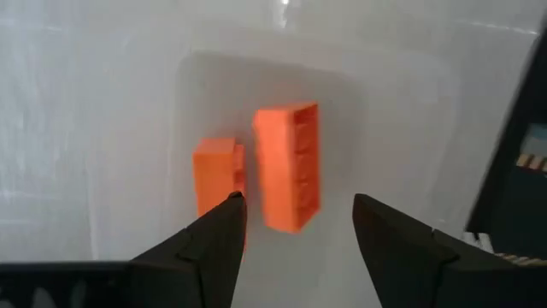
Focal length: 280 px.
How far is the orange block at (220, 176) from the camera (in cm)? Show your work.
Physical span ≈ 2.2 cm
Opposite edges: (194, 177), (244, 176)
Apparent span = √((244 - 194)² + (177 - 176)²) = 50 px
Distance from the camera = focal length × physical span / apparent span = 280 × 2.2 / 50 = 12.3 cm
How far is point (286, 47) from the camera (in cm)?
14.5
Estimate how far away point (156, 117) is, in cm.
15.2
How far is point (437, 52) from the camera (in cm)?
15.2
